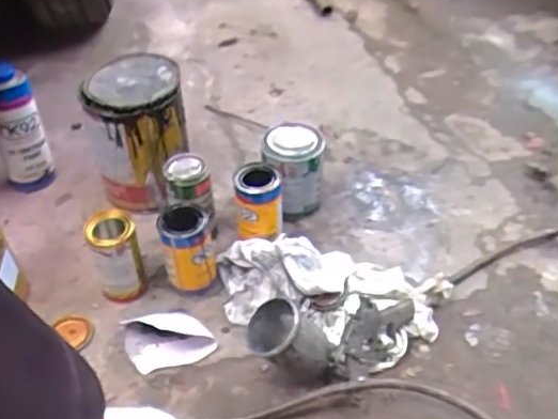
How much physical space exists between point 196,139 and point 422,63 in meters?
0.575

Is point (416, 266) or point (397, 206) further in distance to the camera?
point (397, 206)

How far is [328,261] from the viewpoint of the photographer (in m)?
0.950

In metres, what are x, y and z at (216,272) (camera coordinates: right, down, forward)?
(-0.098, 0.098, 0.981)

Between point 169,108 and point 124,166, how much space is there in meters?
0.123

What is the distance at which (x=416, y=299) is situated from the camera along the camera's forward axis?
0.887 meters

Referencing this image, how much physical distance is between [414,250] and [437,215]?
10.3 cm

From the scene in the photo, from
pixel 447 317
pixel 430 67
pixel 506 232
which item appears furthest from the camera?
pixel 430 67

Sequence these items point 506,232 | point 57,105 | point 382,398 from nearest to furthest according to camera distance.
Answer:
1. point 382,398
2. point 506,232
3. point 57,105

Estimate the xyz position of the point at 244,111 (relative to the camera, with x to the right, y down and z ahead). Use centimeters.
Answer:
(-7.0, -19.5, 128.7)

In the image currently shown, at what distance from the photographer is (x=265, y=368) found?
85.9 cm

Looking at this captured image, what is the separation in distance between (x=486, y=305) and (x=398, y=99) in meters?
0.590

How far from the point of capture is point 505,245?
100.5 centimetres

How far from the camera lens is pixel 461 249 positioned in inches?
39.77

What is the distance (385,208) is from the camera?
42.51 inches

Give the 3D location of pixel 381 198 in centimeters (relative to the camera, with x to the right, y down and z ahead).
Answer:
(17.7, -1.9, 109.9)

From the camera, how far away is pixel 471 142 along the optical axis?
1243 millimetres

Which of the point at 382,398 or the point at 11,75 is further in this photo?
the point at 11,75

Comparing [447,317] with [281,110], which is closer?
[447,317]

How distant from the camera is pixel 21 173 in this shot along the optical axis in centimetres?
109.8

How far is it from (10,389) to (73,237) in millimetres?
841

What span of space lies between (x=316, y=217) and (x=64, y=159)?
1.646ft

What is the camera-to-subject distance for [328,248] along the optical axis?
0.999m
